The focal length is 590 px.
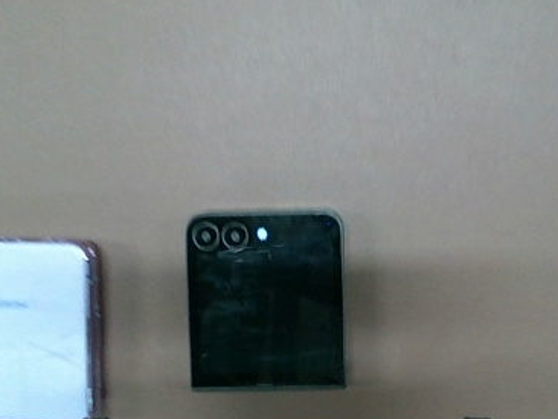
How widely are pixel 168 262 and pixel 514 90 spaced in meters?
0.18

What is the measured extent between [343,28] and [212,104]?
0.228ft

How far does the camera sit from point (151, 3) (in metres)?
0.28

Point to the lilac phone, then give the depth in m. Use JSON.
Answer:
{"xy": [8, 329], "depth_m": 0.279}

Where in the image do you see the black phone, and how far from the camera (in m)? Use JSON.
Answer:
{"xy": [266, 300], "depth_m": 0.268}

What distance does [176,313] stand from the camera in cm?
28.6

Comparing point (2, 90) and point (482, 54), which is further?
point (2, 90)

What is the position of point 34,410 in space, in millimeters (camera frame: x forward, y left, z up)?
(281, 113, -93)

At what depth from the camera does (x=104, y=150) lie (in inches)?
11.16

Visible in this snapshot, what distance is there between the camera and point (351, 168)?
27.3 cm

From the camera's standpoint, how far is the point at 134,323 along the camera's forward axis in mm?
289

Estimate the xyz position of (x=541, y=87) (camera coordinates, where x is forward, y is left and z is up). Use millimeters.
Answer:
(262, -121, 56)

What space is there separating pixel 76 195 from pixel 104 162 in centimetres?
2.1

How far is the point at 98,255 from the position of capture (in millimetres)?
288

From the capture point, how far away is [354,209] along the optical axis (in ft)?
0.90

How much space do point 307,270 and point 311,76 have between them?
8.9cm

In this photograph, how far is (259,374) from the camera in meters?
0.27
